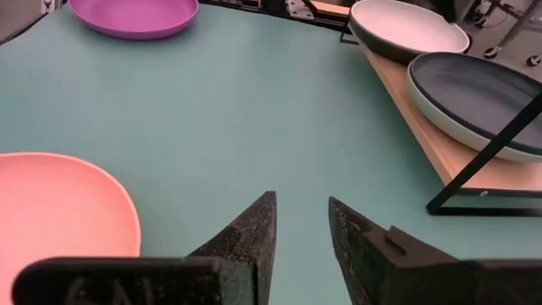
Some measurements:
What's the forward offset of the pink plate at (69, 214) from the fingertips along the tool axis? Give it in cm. About 8.6 cm.
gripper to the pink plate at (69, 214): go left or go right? Left.
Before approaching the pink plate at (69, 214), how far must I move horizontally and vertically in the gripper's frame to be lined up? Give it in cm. Left 17.0 cm, down 6.3 cm.
